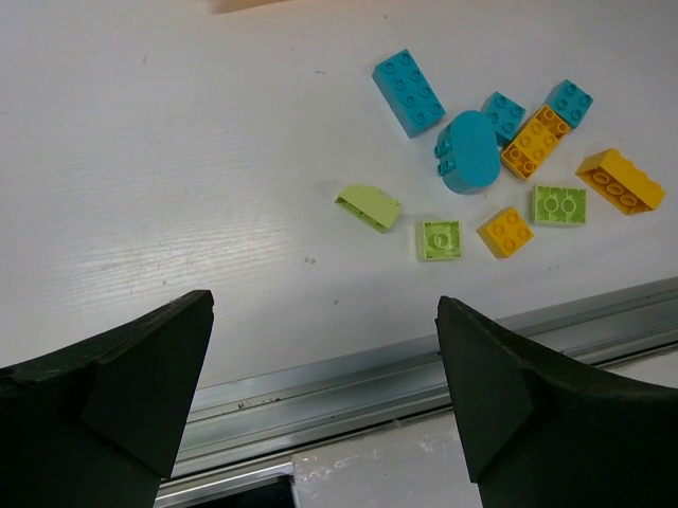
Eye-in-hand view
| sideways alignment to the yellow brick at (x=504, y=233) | Right by 0.143m |
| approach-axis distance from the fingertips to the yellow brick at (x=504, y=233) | 0.155m |
